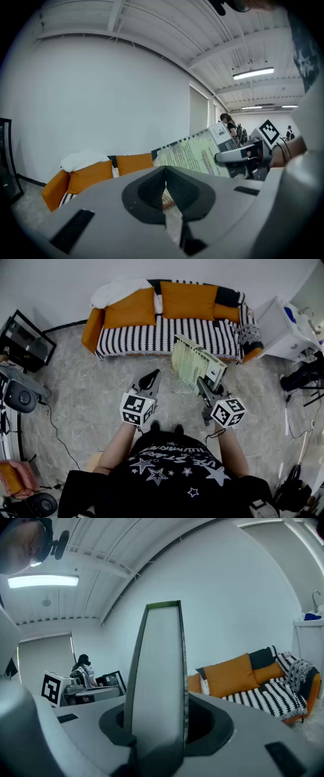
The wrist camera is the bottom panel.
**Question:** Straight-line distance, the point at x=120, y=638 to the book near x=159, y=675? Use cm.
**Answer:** 229.3 centimetres

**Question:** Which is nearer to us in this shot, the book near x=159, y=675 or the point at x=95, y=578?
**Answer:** The book near x=159, y=675

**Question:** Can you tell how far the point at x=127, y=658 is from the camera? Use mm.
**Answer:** 2037 millimetres

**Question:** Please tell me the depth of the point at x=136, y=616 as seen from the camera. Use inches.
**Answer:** 65.4 inches

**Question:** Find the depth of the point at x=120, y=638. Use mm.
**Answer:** 2103 millimetres

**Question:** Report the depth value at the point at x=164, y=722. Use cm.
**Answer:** 6.3 centimetres

